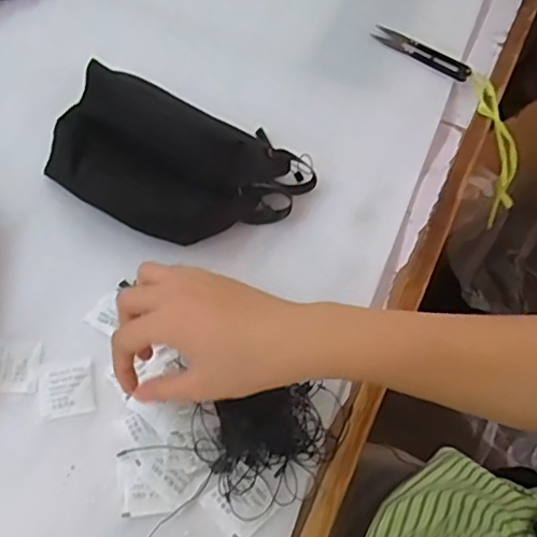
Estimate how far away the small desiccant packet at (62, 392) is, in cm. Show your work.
Edges: (66, 361), (66, 417)
Real size ≈ 4.1 cm
Size in the image = 417 - 361 = 56 px
Focal length ≈ 610 px
Depth = focal length × real size / size in the image = 610 × 4.1 / 56 = 44.7 cm
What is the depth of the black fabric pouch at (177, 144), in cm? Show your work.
Edges: (57, 118), (288, 214)
Real size ≈ 21.2 cm
Size in the image = √((288 - 57)² + (214 - 118)²) = 250 px
Depth = focal length × real size / size in the image = 610 × 21.2 / 250 = 51.7 cm
